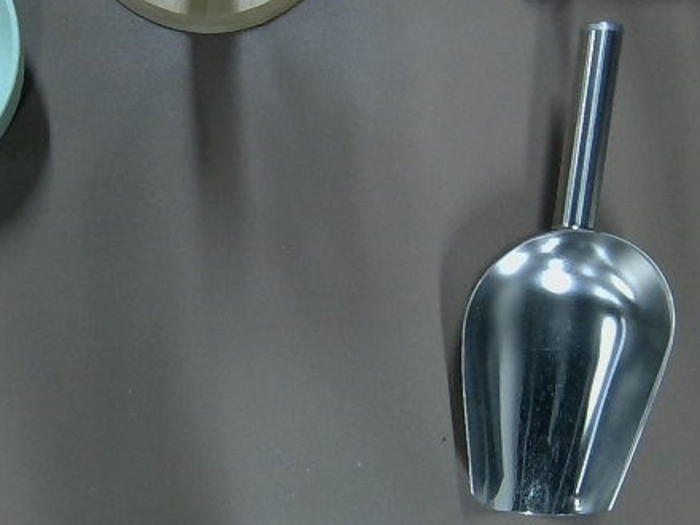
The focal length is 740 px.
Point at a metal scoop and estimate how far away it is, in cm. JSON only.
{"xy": [565, 374], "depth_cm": 35.2}
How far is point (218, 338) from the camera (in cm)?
38.4
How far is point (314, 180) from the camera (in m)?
0.385
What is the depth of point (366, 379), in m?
0.382
